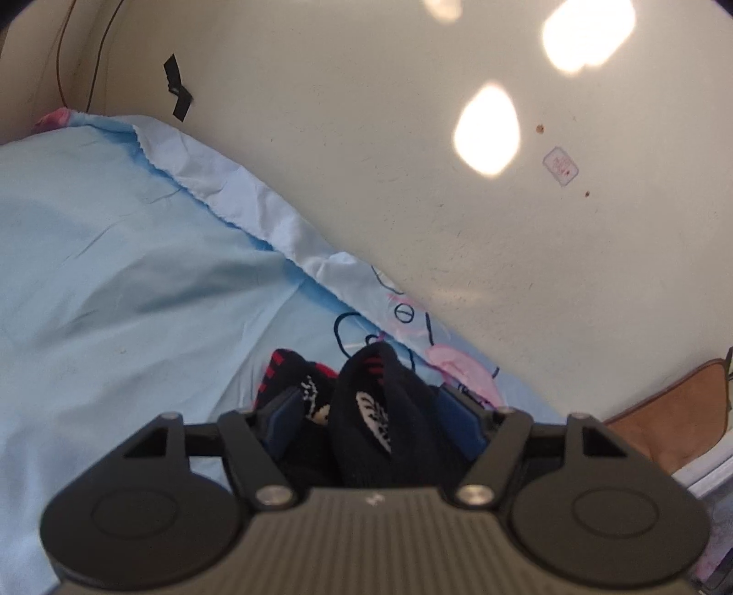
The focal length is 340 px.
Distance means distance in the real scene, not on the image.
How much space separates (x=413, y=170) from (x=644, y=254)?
269mm

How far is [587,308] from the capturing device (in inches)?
13.16

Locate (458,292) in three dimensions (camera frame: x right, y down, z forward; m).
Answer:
(0.090, -0.025, 0.353)

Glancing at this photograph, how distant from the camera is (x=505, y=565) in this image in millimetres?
42

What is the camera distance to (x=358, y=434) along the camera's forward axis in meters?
0.131

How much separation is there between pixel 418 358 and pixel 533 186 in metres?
0.194

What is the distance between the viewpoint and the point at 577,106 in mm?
223

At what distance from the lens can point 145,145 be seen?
9.08 inches

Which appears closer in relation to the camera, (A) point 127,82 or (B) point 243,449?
(B) point 243,449

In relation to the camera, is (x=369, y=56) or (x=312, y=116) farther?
(x=312, y=116)

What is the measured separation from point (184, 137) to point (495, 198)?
311 millimetres

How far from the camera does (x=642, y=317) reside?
32.3cm

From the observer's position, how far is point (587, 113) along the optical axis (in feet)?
0.734

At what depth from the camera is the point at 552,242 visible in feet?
0.993

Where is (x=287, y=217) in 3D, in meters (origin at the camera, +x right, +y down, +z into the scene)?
(-0.076, -0.086, 0.284)

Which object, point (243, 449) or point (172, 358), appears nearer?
point (243, 449)

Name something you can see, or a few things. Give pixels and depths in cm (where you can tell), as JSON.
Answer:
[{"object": "small black knit garment", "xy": [390, 421]}, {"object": "light blue bedsheet", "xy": [115, 297], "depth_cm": 14.6}, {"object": "cream wall", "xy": [458, 229], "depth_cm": 31.5}]

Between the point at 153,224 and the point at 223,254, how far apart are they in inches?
2.26
